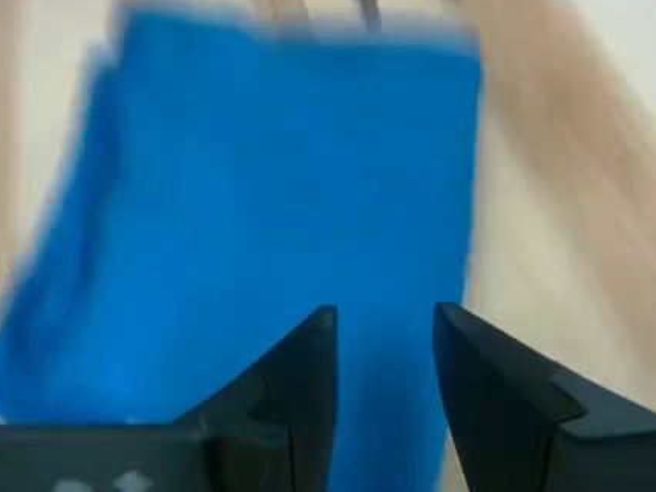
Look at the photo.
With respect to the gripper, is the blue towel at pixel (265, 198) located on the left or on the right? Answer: left
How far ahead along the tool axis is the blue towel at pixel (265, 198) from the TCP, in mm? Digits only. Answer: 61
